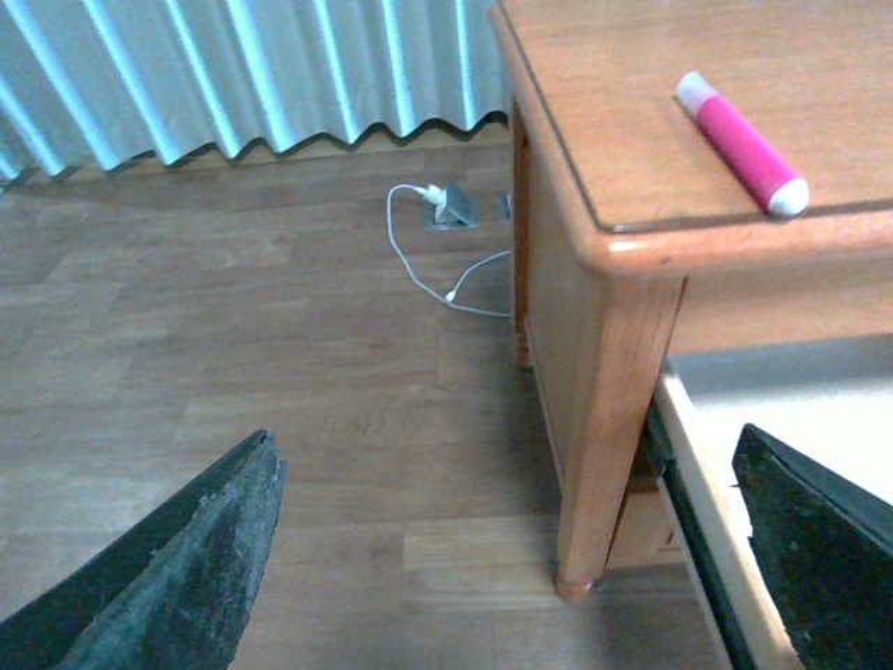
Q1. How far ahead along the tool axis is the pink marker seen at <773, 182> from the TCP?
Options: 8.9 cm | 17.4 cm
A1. 17.4 cm

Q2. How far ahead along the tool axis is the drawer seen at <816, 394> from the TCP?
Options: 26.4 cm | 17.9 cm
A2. 26.4 cm

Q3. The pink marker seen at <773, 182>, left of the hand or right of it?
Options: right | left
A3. right

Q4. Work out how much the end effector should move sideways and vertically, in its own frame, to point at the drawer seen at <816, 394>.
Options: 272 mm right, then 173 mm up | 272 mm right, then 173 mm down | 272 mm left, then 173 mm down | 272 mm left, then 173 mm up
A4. 272 mm right, then 173 mm down

